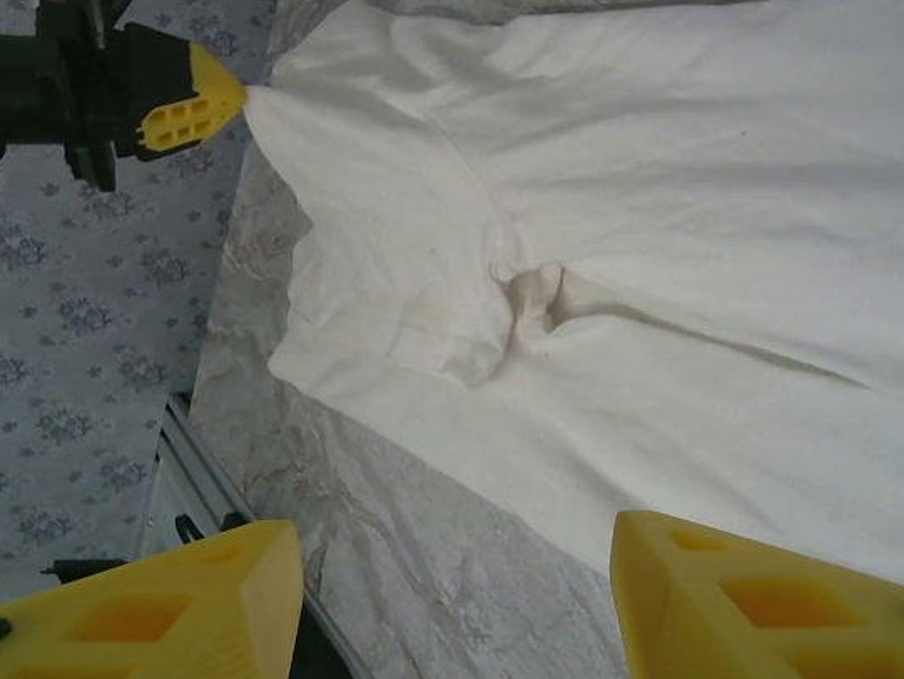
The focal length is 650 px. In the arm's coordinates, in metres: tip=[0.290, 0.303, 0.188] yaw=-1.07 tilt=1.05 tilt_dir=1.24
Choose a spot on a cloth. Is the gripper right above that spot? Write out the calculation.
Cloth: at (649, 256)
Spot straight below the gripper: (874, 495)
Offset right in the image ≈ -0.067 m
Offset up in the image ≈ 0.094 m
Image right, in the arm's axes = (cos(yaw), sin(yaw)) = (cos(-1.07), sin(-1.07)) = (0.480, -0.877)
Image up, in the arm's axes = (-sin(yaw), cos(yaw)) = (0.877, 0.480)
Move = offset right × image right + offset up × image up = -0.067 × (0.480, -0.877) + 0.094 × (0.877, 0.480) = (0.050, 0.104) m
Target = tip + move = (0.290, 0.303) + (0.050, 0.104) = (0.340, 0.407) m
Length of the move = √(0.050² + 0.104²) = 0.115 m
Lined up (within 0.02 m)? 0.115 ≥ 0.02, so no
